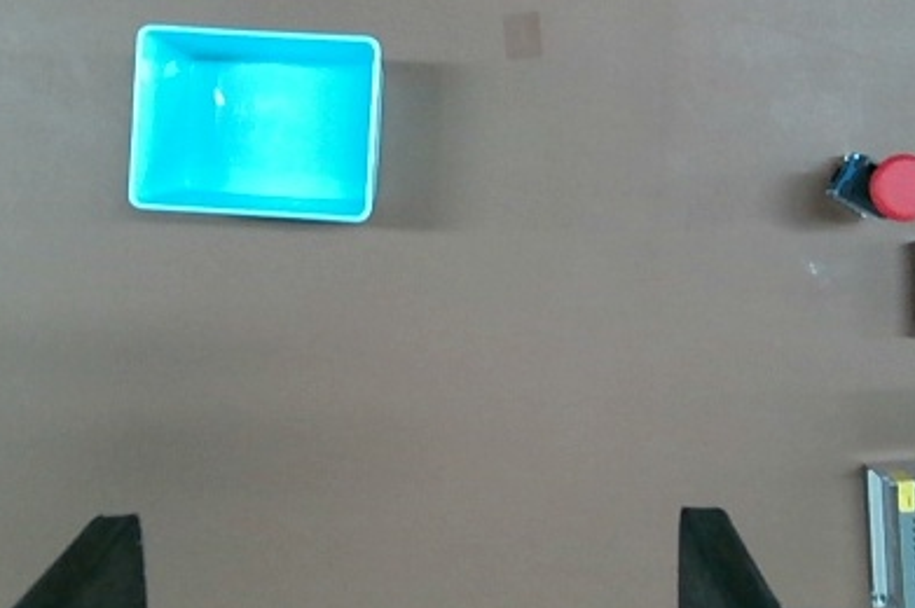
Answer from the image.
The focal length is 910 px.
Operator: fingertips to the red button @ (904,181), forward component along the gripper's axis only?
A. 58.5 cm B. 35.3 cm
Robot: B
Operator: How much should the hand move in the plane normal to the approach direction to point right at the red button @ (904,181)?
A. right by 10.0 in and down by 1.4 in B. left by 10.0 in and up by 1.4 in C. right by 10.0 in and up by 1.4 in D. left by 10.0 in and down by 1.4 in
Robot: C
